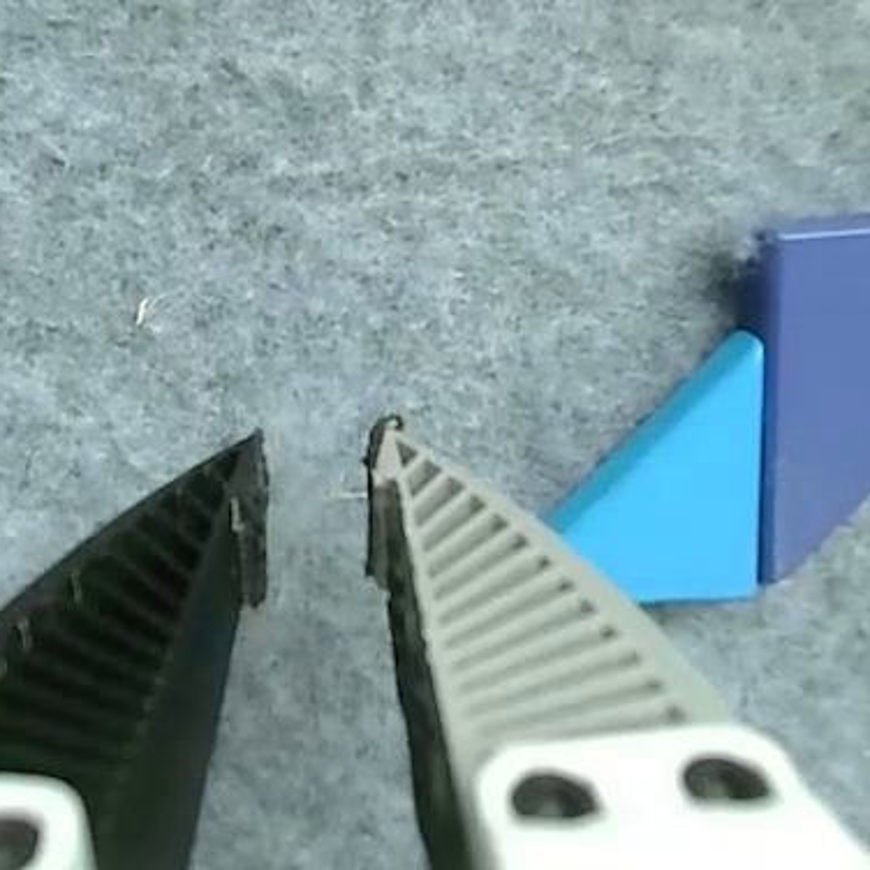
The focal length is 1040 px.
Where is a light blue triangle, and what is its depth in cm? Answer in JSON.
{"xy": [669, 505], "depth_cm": 13.2}
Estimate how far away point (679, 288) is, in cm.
13.6
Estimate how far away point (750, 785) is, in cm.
7.1
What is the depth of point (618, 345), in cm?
13.7
